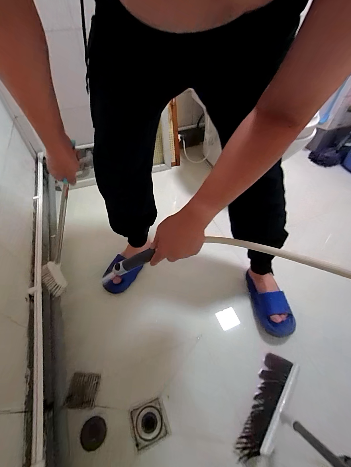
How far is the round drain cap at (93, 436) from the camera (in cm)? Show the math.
Edges: (93, 416), (93, 451)
Real size ≈ 10.1 cm
Apparent size = 451 - 416 = 35 px
Focal length ≈ 210 px
Depth = focal length · real size / apparent size = 210 · 10.1 / 35 = 60.6 cm
